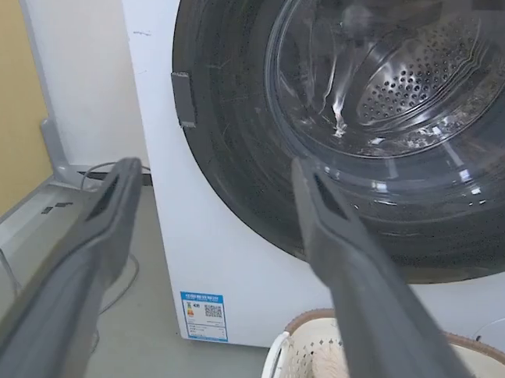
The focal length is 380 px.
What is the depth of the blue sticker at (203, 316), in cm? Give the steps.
Physical size ≈ 6.9 cm
Endpoints: (184, 319), (225, 314)
Apparent size = √((225 − 184)² + (319 − 314)²) = 41 px
Distance = focal length × physical size / apparent size = 380 × 6.9 / 41 = 64.0 cm
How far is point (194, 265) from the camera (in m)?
0.568
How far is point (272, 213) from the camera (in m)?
0.463
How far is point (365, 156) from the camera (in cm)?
48.5
